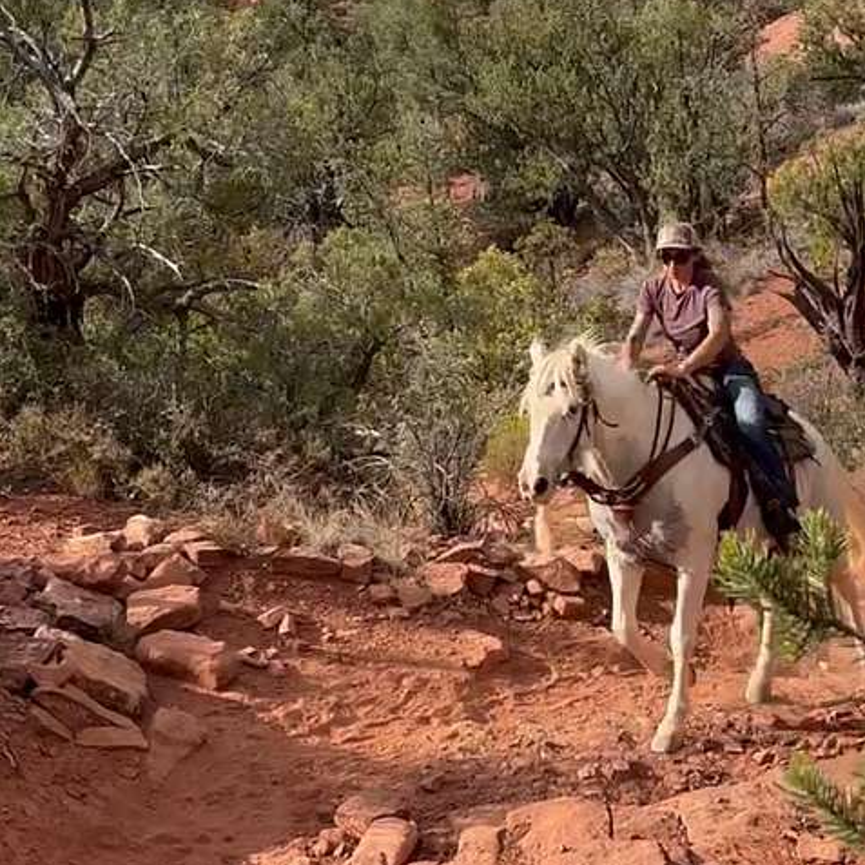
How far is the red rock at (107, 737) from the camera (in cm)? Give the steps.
Edges: (74, 736), (145, 737)
Real span ≈ 34.5 cm
Span in pixels = √((145 − 74)² + (737 − 736)²) = 71 px
Focal length ≈ 1340 px
Depth = focal length × real span ÷ span in pixels = 1340 × 34.5 ÷ 71 = 651.1 cm
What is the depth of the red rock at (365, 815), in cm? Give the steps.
Edges: (334, 825), (405, 793)
Real span ≈ 34.9 cm
Span in pixels = √((405 − 334)² + (825 − 793)²) = 78 px
Depth = focal length × real span ÷ span in pixels = 1340 × 34.9 ÷ 78 = 599.6 cm
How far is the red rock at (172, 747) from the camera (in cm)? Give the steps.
Edges: (164, 706), (164, 779)
Real span ≈ 36.3 cm
Span in pixels = 779 − 706 = 73 px
Depth = focal length × real span ÷ span in pixels = 1340 × 36.3 ÷ 73 = 666.3 cm
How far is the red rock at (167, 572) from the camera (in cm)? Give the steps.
Edges: (142, 580), (203, 580)
Real span ≈ 36.0 cm
Span in pixels = 203 − 142 = 61 px
Depth = focal length × real span ÷ span in pixels = 1340 × 36.0 ÷ 61 = 790.8 cm
